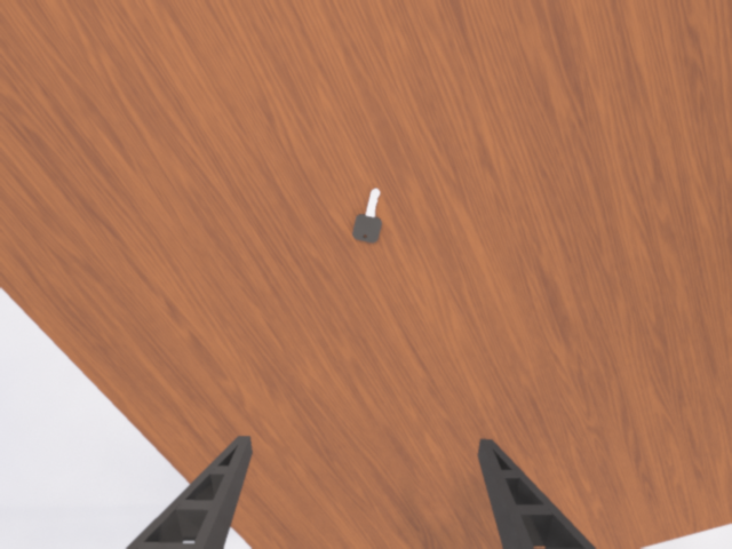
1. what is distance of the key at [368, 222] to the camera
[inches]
Its depth is about 15.8 inches.
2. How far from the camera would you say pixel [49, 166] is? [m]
It's 0.389 meters away.
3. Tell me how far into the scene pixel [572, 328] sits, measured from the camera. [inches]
17.8 inches.
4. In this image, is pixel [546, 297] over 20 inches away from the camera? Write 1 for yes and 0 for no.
0
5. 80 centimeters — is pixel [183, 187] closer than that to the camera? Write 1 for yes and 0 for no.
1
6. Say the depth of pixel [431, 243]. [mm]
Maybe 413 millimeters.
